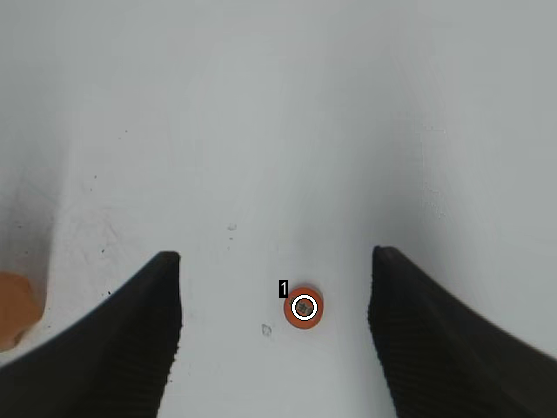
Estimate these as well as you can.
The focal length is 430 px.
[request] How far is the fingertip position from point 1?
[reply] 19.3 centimeters
